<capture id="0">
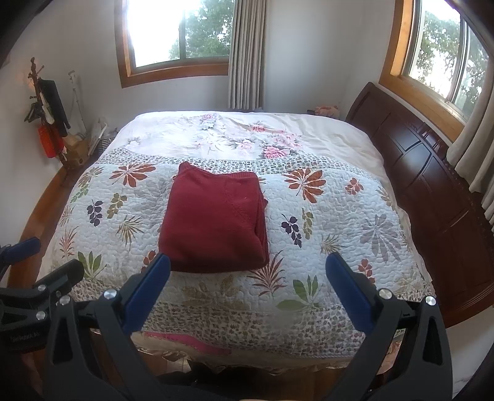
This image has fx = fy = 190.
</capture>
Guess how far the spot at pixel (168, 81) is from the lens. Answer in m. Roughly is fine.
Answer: 1.99 metres.
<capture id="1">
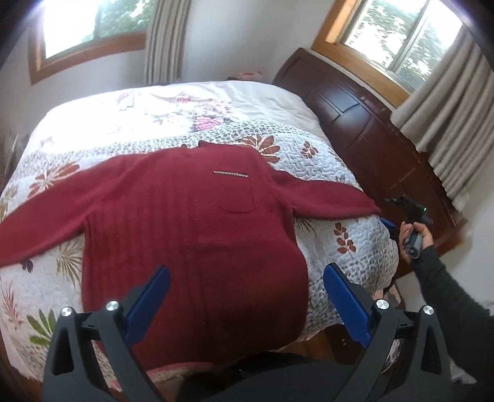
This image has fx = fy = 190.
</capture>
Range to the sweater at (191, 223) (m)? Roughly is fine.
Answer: 0.35 metres.
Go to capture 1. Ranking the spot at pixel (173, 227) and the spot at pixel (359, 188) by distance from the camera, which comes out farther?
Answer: The spot at pixel (359, 188).
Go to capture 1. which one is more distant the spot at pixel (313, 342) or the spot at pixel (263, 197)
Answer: The spot at pixel (313, 342).
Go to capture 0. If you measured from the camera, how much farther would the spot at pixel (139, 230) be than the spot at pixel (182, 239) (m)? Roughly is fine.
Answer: 0.11 metres.
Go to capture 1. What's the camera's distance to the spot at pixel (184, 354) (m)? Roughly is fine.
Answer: 0.29 metres.
